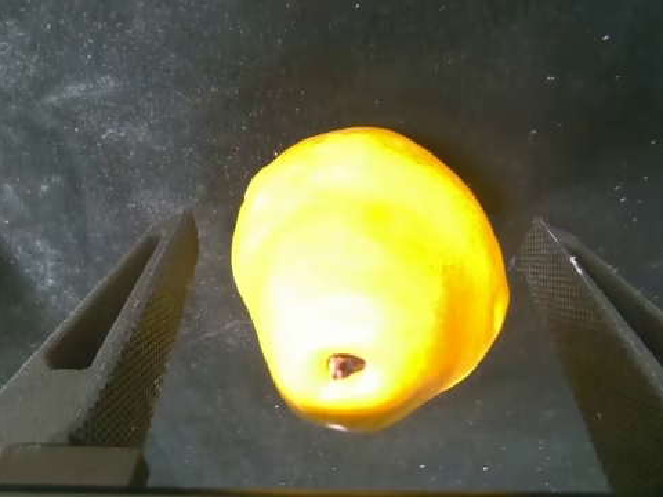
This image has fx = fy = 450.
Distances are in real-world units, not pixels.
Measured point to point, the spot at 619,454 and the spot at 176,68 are 0.129 m apart.
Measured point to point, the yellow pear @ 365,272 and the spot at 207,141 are 0.063 m apart.
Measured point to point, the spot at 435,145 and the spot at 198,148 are 0.065 m apart.
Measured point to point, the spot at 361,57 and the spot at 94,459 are 0.102 m apart.
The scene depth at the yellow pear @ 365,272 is 0.088 m.
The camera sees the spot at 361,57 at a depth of 0.114 m.
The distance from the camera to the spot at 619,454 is 0.081 m.
